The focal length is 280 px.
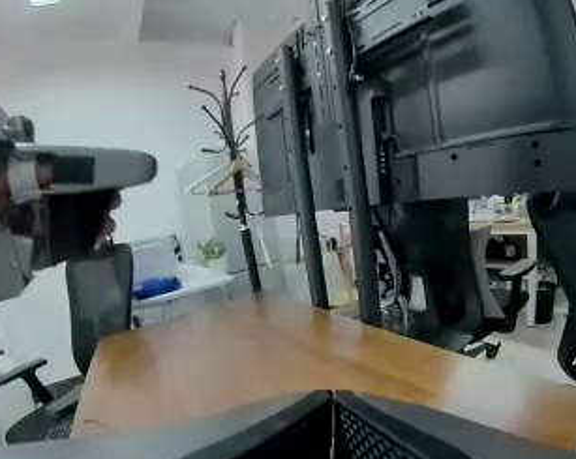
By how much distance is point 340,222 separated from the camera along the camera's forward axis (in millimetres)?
1955

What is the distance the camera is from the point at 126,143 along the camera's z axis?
2.067 m

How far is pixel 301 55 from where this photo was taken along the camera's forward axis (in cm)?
73.5

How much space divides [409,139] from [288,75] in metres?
0.385

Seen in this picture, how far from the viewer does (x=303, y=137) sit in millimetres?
741

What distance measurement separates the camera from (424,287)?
38.38 inches

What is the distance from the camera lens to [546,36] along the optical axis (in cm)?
29.3

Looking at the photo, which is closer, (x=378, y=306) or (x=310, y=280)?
(x=378, y=306)

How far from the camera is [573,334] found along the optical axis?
0.564 metres

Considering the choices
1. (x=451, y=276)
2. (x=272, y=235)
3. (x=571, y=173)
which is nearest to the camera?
(x=571, y=173)

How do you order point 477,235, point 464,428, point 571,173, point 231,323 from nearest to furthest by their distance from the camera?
1. point 464,428
2. point 571,173
3. point 231,323
4. point 477,235

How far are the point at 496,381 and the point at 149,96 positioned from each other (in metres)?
2.700

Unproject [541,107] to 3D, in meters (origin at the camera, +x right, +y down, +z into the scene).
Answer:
(0.389, -0.209, 0.325)

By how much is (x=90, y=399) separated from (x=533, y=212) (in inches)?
46.74

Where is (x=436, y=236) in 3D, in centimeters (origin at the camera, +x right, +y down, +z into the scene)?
(56.3, 2.1, 98.0)

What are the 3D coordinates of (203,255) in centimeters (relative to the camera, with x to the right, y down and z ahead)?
(-40.4, 12.0, 134.1)

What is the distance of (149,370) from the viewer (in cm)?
52.4

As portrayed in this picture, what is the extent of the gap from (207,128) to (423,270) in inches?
81.74

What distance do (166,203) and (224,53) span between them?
4.993 feet

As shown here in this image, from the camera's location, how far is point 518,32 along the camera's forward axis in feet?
1.085

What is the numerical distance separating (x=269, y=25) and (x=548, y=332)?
3.482m

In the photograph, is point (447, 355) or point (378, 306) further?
point (378, 306)

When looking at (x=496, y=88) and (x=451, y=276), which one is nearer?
(x=496, y=88)
